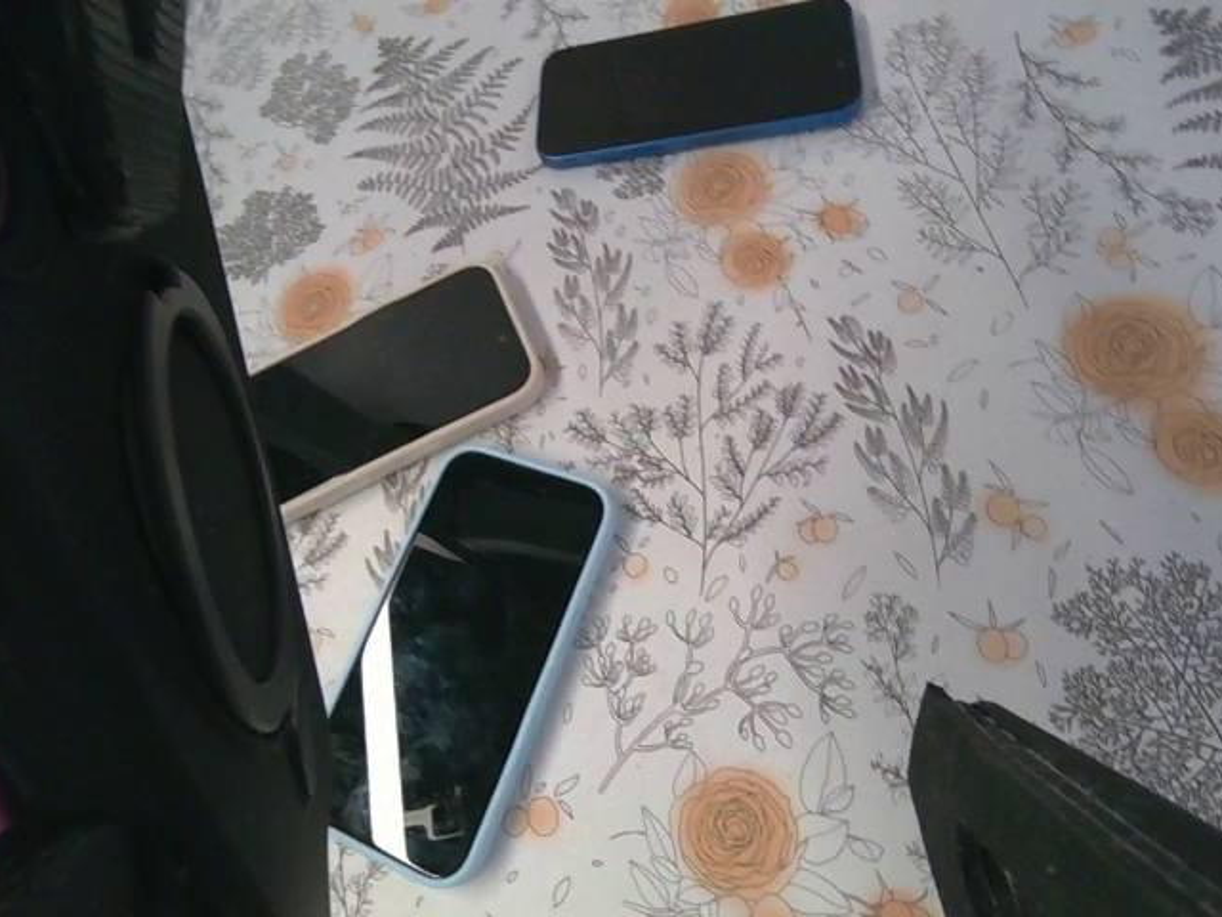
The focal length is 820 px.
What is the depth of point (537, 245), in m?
0.372
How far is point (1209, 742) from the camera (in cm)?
24.5
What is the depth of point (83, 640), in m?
0.063
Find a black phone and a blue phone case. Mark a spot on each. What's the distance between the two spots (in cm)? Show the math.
Black phone: pixel (741, 77), depth ~ 36.9 cm
Blue phone case: pixel (753, 132), depth ~ 36.0 cm
Difference across the image ~ 2.9 cm
Depth difference = 36.9 - 36.0 = 0.9 cm
Distance = sqrt(difference across the image**2 + depth difference**2) = sqrt(2.9**2 + 0.9**2) = 3.0 cm
